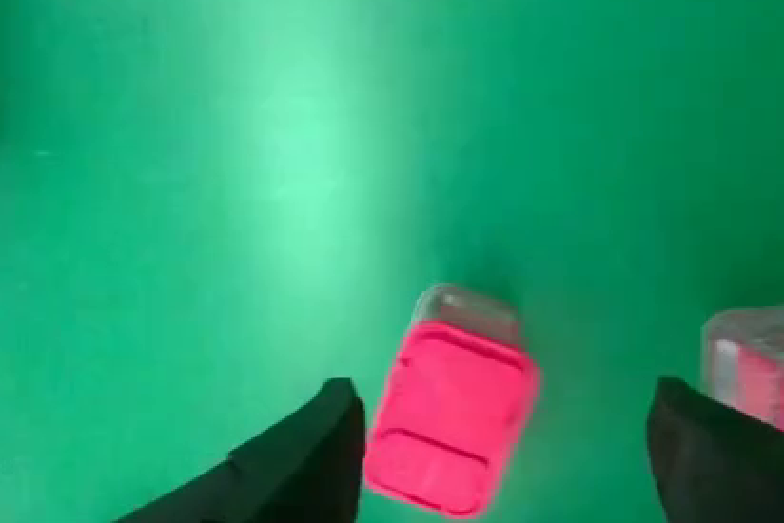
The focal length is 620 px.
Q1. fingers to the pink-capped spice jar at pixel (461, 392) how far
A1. About 9.5 cm straight-line.

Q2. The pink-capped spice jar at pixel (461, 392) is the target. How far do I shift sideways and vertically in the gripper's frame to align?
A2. It's 0.6 cm to the left and 4.2 cm down.

